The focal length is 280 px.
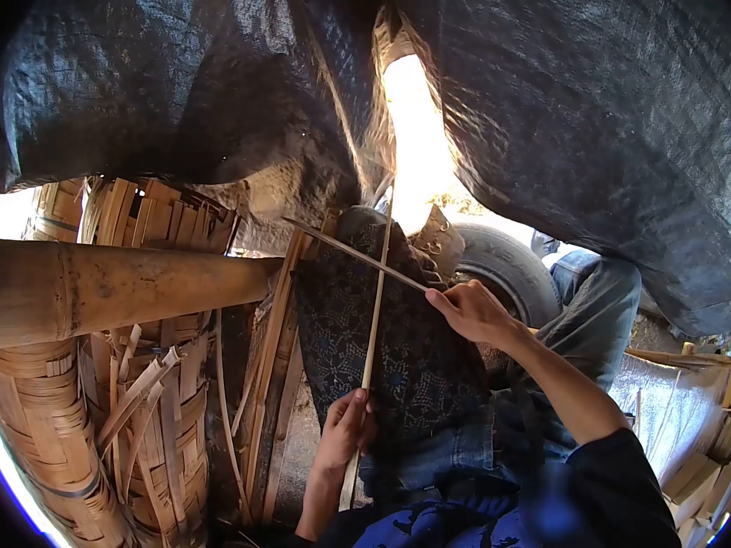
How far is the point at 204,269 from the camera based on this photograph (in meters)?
0.312

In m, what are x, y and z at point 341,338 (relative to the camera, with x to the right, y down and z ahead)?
(-0.033, 0.090, 0.381)

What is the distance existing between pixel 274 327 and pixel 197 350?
159 mm

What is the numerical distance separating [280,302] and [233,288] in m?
0.138

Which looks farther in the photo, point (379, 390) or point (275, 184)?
point (275, 184)

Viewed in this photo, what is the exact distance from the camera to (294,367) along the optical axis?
1.694ft

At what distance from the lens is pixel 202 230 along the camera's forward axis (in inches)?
14.94

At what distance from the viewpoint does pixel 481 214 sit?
95.9 centimetres

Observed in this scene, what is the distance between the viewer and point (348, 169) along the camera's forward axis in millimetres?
451

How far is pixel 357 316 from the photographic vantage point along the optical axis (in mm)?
384

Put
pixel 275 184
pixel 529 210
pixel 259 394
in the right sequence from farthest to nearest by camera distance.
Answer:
pixel 275 184, pixel 259 394, pixel 529 210

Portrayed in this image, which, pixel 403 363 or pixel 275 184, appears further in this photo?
pixel 275 184

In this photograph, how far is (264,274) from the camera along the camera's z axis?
1.478ft

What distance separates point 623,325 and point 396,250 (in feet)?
1.401

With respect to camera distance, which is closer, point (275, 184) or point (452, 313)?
point (452, 313)

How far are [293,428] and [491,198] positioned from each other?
2.005 ft

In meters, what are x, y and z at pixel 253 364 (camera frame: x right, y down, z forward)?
(-0.237, 0.192, 0.538)

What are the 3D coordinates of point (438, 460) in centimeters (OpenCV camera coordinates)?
(8.6, 23.3, 28.4)

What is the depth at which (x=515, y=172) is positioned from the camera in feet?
1.147

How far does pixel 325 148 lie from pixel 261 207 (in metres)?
0.345

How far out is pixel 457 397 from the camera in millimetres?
339

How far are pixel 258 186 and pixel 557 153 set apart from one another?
62.7cm

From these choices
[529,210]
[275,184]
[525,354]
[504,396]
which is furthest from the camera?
[275,184]
